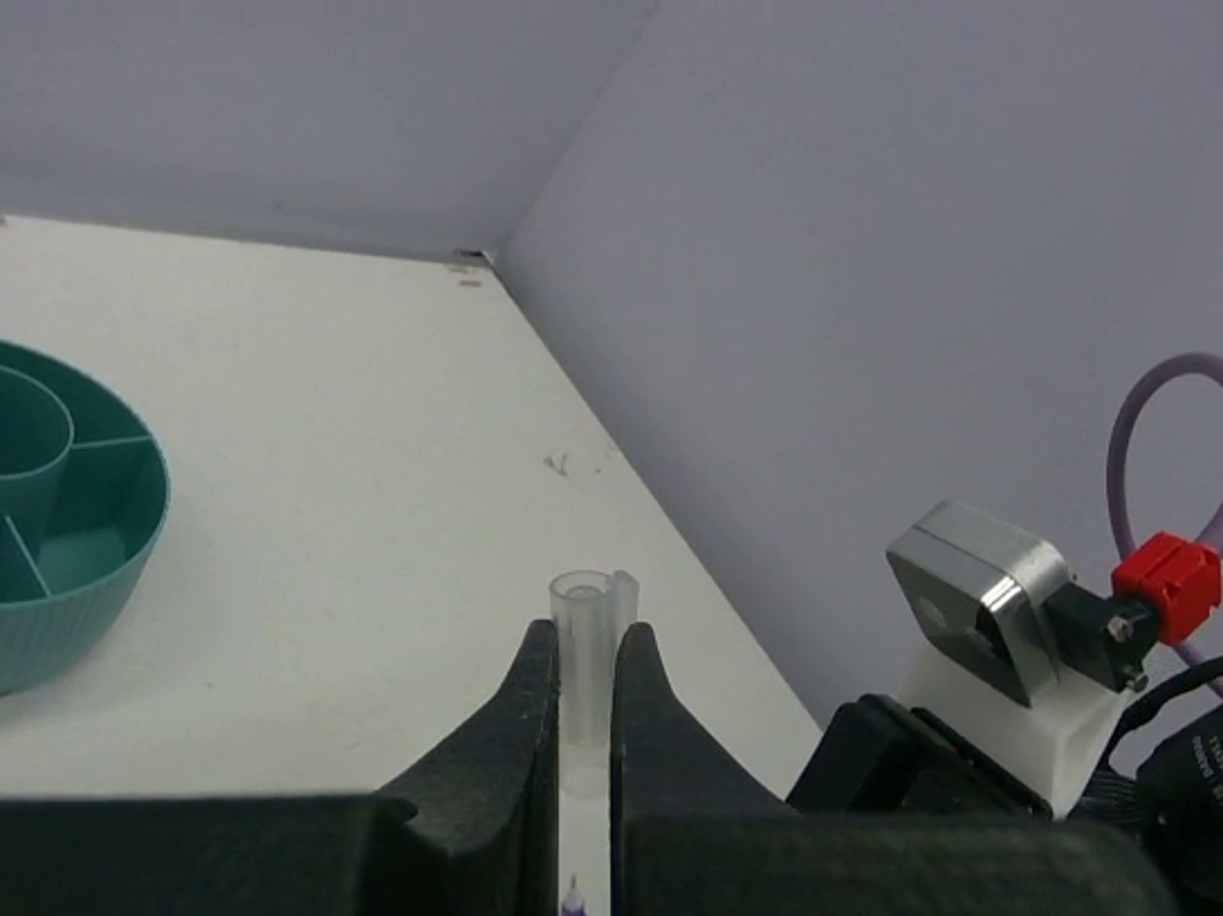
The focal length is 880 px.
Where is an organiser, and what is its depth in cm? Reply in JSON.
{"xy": [37, 483], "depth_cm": 34.8}
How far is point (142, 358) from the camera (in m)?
0.57
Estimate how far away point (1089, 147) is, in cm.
62.0
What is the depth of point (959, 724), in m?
0.23
